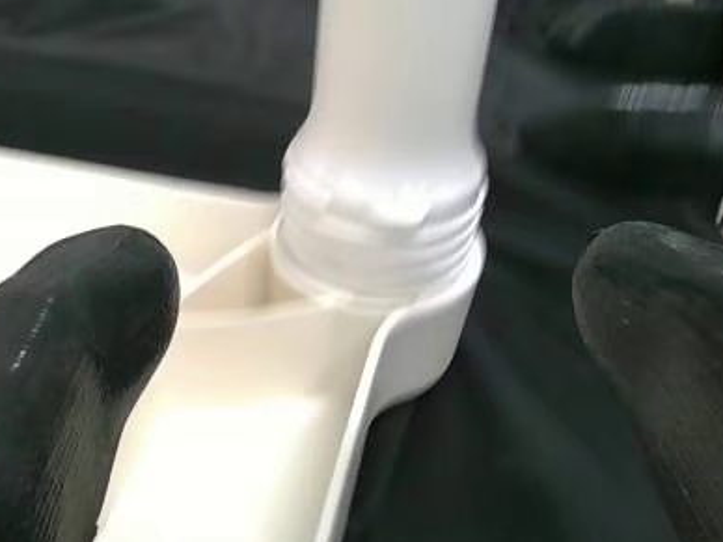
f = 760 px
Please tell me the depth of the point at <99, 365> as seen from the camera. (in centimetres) From where the picture was taken, the point at <99, 365> is about 7.4 centimeters away.
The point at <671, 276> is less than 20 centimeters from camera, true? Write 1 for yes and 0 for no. 1
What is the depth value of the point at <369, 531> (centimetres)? The estimated depth of the point at <369, 531> from the camera is 18.4 centimeters.
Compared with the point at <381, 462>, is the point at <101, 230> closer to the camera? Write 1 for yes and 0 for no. 1
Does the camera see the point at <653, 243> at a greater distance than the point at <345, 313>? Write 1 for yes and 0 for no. 0
